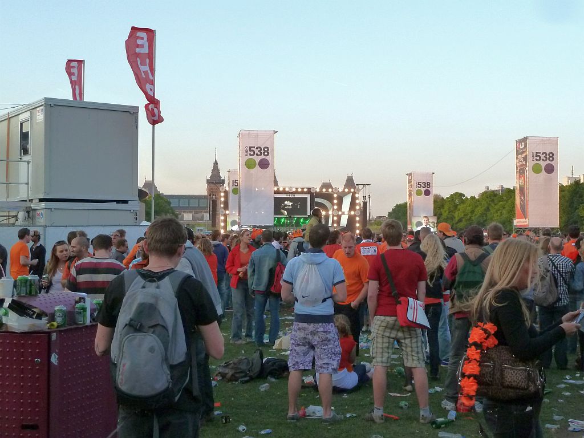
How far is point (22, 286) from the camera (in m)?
4.63
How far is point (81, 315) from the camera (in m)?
4.73
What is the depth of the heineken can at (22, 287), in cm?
466.0
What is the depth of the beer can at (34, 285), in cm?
460.0
